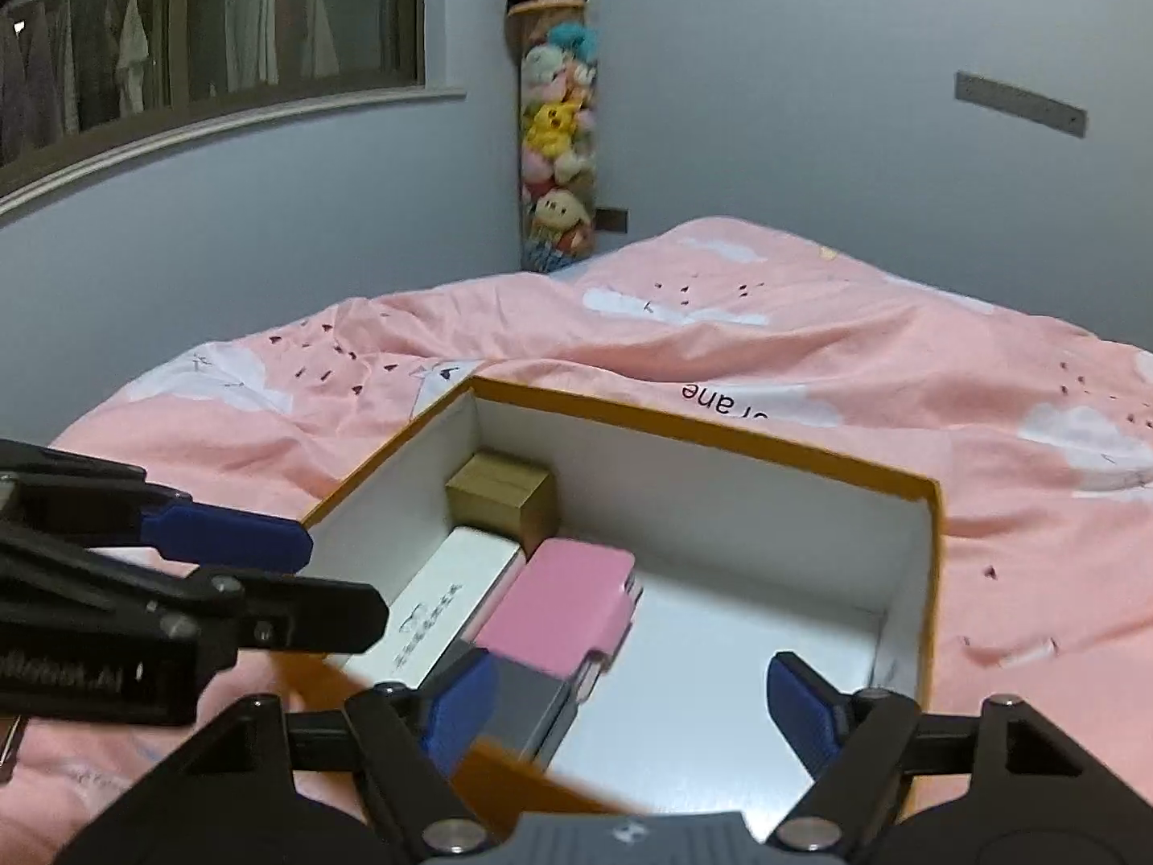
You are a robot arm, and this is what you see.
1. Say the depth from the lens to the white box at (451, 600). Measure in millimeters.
344 mm
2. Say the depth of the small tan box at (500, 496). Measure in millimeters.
372 mm
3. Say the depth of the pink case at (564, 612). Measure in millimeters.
349 mm
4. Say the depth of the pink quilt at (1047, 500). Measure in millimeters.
426 mm
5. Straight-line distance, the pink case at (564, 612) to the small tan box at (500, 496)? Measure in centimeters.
8.4 cm
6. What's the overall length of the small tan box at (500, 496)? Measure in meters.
0.080 m
